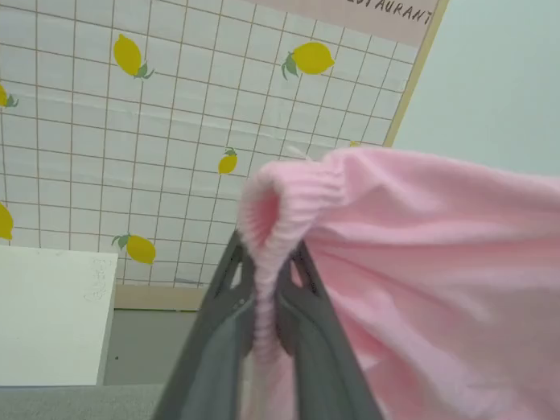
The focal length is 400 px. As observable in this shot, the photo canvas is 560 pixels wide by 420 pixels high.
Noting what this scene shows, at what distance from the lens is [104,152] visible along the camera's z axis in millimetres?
624

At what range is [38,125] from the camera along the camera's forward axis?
57.6 centimetres

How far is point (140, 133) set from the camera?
2.051ft

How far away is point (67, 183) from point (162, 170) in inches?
6.18

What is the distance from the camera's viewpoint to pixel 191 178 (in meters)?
0.69

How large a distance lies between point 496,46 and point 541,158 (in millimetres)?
388

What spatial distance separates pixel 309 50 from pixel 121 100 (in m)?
0.30

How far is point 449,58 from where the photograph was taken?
89.6 cm

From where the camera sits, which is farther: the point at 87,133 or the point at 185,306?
the point at 185,306

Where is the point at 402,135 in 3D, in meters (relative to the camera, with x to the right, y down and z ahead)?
(0.287, -0.177, 0.962)

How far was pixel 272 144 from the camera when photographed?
0.69 meters

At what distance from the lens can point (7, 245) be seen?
25.93 inches

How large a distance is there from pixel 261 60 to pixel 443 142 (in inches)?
22.75

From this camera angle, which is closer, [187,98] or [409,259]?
[409,259]

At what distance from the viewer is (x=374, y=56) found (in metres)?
0.67

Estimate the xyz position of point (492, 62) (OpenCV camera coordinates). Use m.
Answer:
(0.484, -0.338, 0.932)

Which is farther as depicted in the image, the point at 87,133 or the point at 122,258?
the point at 122,258
